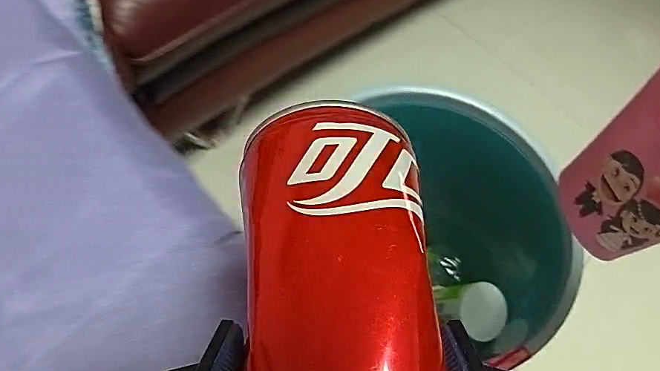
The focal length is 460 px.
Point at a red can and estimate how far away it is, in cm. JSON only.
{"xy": [340, 286], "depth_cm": 9.6}
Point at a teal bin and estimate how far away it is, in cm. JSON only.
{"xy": [529, 212], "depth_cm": 37.0}
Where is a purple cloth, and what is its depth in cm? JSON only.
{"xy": [2, 197], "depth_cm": 20.8}
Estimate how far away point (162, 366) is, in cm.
18.6
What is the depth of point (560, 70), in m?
1.052
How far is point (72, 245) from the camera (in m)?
0.204
